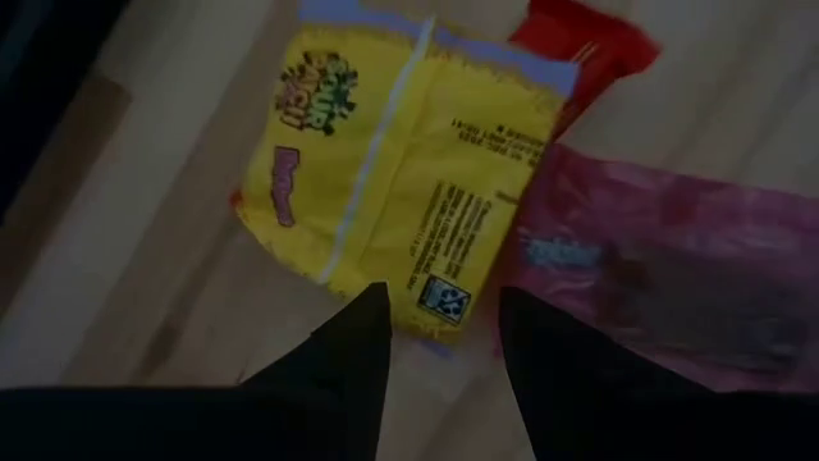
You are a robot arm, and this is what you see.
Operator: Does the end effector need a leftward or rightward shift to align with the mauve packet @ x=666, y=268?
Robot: Right.
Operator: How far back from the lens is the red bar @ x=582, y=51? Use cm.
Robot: About 10.8 cm.
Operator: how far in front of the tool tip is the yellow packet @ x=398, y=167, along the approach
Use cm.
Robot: About 0.9 cm.
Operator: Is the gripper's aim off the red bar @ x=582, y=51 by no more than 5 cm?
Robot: No.
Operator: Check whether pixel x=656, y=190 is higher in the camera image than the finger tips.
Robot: Yes.
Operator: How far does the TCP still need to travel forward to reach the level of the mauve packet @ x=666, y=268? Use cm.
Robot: About 1.7 cm.
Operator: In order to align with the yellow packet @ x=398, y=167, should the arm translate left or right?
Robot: Left.
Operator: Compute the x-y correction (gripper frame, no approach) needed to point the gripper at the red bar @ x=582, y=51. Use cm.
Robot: 3.5 cm right and 6.3 cm up.
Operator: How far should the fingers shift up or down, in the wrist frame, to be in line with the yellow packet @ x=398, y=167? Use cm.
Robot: 3.5 cm up.
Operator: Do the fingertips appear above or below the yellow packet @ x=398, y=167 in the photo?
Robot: Below.
